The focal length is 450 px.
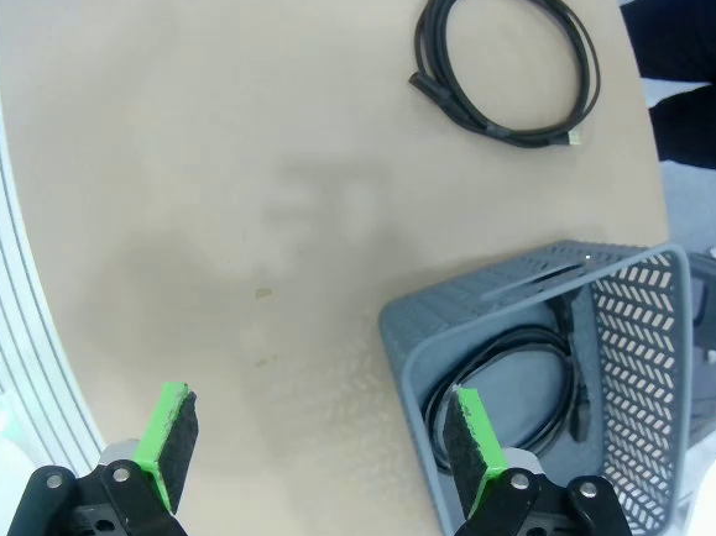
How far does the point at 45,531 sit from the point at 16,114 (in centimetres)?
37.6

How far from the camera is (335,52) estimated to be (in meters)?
0.326

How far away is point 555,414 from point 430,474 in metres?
0.206

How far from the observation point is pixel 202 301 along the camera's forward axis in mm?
342

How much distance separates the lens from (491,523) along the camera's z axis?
76 mm

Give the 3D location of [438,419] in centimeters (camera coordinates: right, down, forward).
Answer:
(7.1, 13.4, 38.0)

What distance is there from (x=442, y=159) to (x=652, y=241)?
9.70 inches

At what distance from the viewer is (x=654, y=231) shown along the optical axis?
0.394 metres

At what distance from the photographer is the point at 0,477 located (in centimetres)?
33.4

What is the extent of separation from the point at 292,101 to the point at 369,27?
8.8cm

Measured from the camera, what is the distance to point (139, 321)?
33.6 cm

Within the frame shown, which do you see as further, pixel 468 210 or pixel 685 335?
pixel 468 210

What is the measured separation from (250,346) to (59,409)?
0.199 metres

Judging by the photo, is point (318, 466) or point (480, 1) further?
point (318, 466)

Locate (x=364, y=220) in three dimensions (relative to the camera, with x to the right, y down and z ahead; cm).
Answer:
(0.5, -3.7, 35.0)

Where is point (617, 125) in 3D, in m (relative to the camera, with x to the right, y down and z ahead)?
(0.250, -0.138, 0.369)

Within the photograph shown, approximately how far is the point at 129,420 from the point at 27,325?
0.413 feet

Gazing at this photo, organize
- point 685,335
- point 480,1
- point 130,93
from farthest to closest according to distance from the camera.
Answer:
1. point 480,1
2. point 130,93
3. point 685,335

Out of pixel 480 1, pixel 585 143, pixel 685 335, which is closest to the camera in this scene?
pixel 685 335

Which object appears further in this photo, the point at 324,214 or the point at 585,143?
the point at 585,143

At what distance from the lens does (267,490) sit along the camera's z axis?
1.232 feet

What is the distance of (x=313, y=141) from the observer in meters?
0.335

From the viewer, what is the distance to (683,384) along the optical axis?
0.926ft
